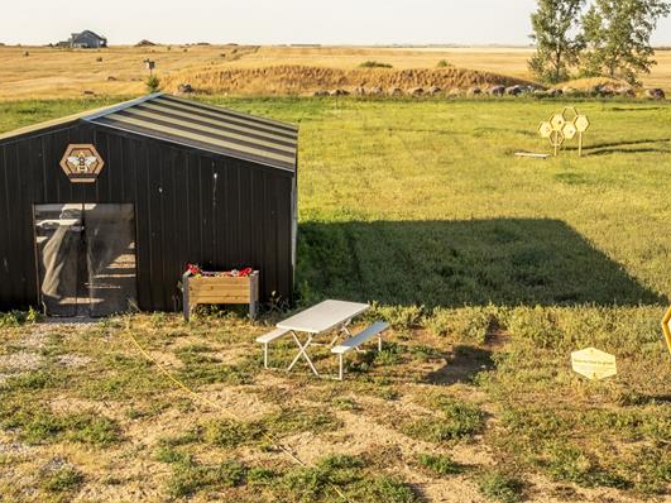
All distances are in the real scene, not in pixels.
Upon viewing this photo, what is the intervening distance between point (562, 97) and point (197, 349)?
60.8 metres

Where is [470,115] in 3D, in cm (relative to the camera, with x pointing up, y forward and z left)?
(869, 5683, -863)

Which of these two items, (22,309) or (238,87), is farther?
(238,87)

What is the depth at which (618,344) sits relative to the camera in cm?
1485

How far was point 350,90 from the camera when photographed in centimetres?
7639

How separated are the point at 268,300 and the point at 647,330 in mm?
6824

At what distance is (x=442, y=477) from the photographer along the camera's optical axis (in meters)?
10.2

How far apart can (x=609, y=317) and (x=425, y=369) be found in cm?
429

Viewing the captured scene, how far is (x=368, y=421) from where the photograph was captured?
1181 cm

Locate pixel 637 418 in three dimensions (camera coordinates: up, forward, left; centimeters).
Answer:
(-222, 1191, -400)

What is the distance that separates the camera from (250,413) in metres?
12.0

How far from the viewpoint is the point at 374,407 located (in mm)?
12313

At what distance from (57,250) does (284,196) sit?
4.37 metres

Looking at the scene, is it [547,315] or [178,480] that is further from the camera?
[547,315]

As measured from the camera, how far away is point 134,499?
9.54 m

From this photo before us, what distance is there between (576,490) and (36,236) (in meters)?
10.9

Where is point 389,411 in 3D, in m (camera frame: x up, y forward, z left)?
(-2.19, 12.19, -0.74)

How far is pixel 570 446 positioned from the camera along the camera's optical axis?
11043 millimetres

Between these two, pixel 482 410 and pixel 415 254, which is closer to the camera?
pixel 482 410

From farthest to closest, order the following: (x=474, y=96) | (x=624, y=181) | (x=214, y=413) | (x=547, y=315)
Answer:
1. (x=474, y=96)
2. (x=624, y=181)
3. (x=547, y=315)
4. (x=214, y=413)

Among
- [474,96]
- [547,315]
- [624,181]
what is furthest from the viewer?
[474,96]

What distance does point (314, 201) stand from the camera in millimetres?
28286

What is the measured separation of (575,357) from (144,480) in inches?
254
